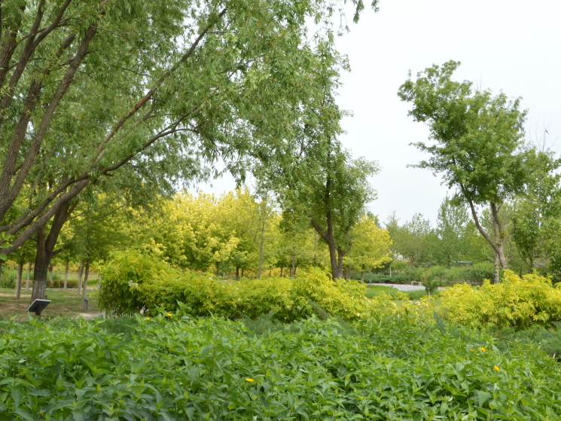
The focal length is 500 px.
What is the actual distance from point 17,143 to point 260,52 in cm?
450

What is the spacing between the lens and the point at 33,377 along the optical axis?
271 centimetres

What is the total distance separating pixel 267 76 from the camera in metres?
8.06

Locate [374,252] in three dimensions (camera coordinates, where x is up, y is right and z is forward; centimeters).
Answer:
(-265, 590, 3160)

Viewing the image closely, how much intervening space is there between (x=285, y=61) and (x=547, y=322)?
240 inches

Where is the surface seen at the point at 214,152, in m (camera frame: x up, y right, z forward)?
(1.07, -1.21, 9.33)

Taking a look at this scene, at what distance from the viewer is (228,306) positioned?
824 cm

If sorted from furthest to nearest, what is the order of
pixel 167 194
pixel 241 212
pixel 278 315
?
pixel 241 212
pixel 167 194
pixel 278 315

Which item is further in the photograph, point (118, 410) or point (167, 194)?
point (167, 194)

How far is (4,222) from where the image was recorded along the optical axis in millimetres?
15827

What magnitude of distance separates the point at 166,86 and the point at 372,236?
2460 centimetres

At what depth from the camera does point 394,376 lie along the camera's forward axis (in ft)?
11.4

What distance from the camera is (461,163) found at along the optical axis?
67.3 feet

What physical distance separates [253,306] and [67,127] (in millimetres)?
6494

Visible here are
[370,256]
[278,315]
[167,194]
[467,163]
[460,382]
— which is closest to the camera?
[460,382]

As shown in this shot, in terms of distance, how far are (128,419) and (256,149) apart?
7.28 meters

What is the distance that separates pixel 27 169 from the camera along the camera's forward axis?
29.1ft

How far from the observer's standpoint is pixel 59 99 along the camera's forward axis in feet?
30.2

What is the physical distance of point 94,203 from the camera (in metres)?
12.0

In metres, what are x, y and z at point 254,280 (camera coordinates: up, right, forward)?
(-1.25, -0.47, 8.92)

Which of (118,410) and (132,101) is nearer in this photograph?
(118,410)

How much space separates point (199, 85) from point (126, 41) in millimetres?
2433

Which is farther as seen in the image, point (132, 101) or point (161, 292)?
point (132, 101)
